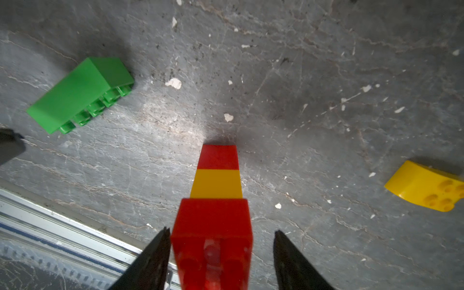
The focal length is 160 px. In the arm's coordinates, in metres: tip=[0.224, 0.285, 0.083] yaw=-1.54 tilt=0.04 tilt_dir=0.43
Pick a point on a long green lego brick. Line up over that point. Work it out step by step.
Long green lego brick: at (90, 89)
Where the gripper would land: (224, 238)
Gap right in the image ~ -0.087 m
Gap up in the image ~ 0.073 m
Image right, in the arm's axes = (cos(yaw), sin(yaw)) = (cos(-1.54), sin(-1.54)) = (0.031, -1.000)
Image up, in the arm's axes = (-sin(yaw), cos(yaw)) = (1.000, 0.031)
Move = gap right * image right + gap up * image up = -0.087 * (0.031, -1.000) + 0.073 * (1.000, 0.031) = (0.070, 0.089) m
Target = tip + move = (0.224, 0.285) + (0.070, 0.089) = (0.294, 0.374) m
Length of the move = sqrt(0.070**2 + 0.089**2) = 0.113 m
Lined up before moving (within 0.02 m)? 0.113 >= 0.02, so no
